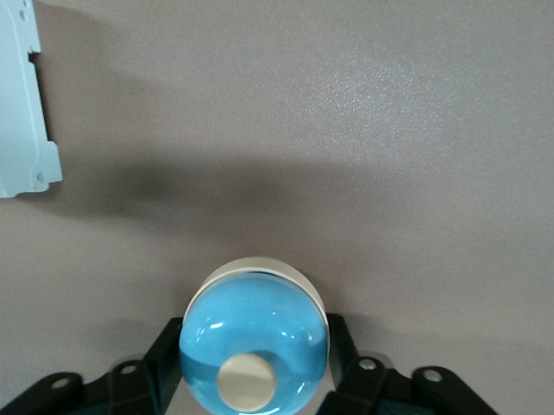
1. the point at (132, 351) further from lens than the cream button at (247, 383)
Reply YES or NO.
YES.
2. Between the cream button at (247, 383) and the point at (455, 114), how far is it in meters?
It's about 0.128 metres.
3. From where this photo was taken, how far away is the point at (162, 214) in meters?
About 0.145 metres from the camera.
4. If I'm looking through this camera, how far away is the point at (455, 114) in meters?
The depth is 0.131 metres.
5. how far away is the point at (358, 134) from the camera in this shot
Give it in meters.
I'd estimate 0.134 metres.
